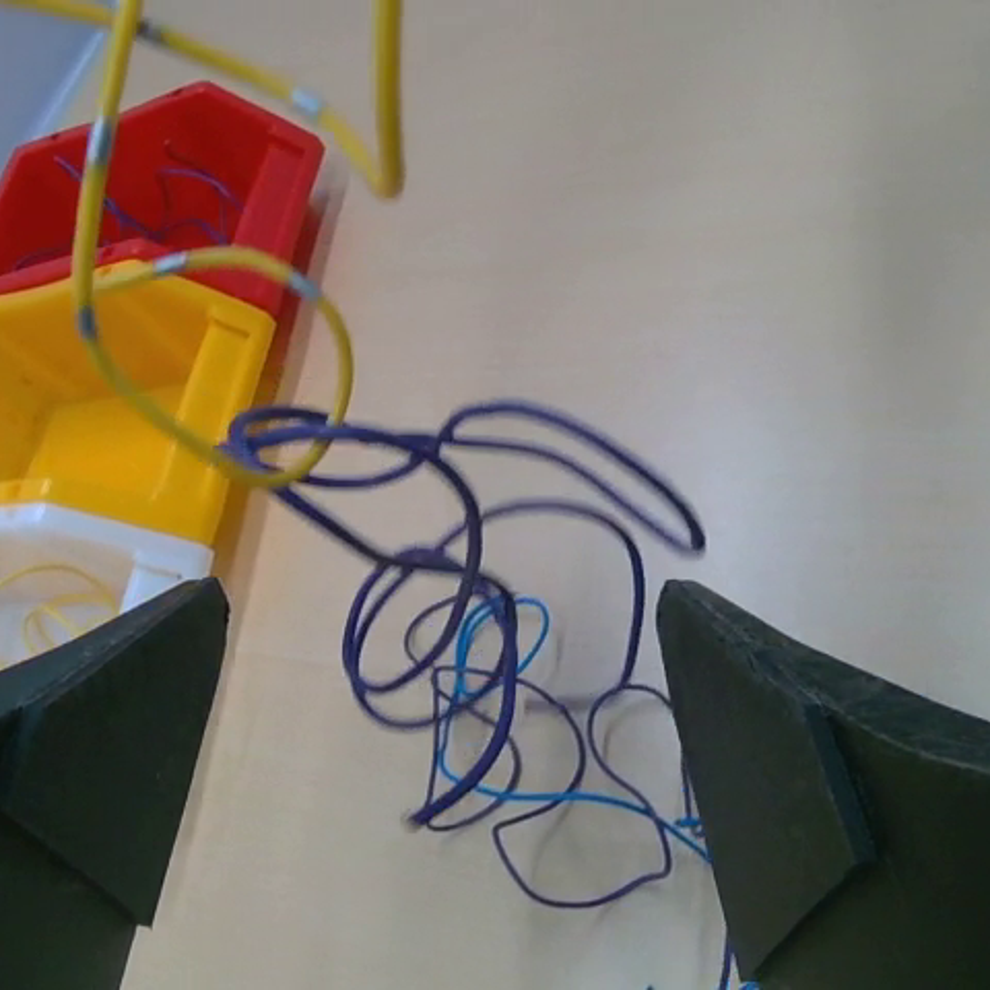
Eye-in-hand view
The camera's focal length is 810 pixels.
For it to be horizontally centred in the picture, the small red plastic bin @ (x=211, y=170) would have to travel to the right.
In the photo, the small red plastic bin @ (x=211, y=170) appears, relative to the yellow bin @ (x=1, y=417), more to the right.
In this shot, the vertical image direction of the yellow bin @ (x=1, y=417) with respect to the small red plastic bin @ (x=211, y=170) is down.
